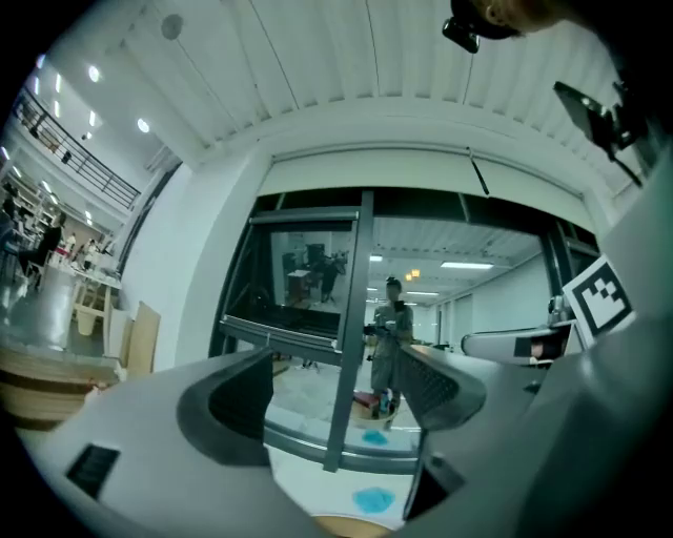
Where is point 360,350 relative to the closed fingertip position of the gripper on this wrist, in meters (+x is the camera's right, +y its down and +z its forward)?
(0.100, 0.307, 0.568)

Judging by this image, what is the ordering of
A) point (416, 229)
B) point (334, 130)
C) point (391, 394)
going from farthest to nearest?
point (416, 229) → point (391, 394) → point (334, 130)

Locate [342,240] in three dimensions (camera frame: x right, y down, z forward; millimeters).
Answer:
(35, -191, 939)

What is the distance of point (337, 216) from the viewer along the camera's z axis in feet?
3.086

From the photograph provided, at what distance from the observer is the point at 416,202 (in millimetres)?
1133

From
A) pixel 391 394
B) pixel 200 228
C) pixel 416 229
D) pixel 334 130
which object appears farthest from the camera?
pixel 416 229

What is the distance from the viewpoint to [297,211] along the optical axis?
102.9 centimetres

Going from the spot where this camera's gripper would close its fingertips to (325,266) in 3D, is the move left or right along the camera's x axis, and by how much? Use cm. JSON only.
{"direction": "left", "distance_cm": 7.2}

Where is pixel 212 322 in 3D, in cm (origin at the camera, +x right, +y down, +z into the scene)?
(-81.0, 33.0, 86.1)

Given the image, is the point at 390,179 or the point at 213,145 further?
the point at 213,145

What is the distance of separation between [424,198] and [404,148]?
0.424 metres

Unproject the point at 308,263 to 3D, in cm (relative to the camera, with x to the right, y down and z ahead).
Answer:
(-17.0, -5.3, 95.6)

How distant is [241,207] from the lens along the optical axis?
1027 millimetres

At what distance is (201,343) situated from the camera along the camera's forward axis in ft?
2.511

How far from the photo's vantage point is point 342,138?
3.435 feet

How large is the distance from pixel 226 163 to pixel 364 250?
4.913ft

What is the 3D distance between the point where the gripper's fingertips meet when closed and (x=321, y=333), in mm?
739

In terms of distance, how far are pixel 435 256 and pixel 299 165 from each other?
320.6 cm

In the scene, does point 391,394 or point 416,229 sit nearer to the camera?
point 391,394

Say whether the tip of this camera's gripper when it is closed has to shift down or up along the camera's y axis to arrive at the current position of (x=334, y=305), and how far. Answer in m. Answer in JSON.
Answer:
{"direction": "down", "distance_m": 0.125}

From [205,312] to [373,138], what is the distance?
172.2cm

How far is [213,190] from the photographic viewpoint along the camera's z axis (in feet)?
3.244

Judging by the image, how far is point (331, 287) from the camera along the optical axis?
2.863ft

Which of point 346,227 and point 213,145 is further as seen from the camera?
point 213,145

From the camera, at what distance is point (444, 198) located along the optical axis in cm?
110.4

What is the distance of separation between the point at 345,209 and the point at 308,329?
74.2 centimetres

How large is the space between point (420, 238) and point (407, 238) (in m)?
0.239
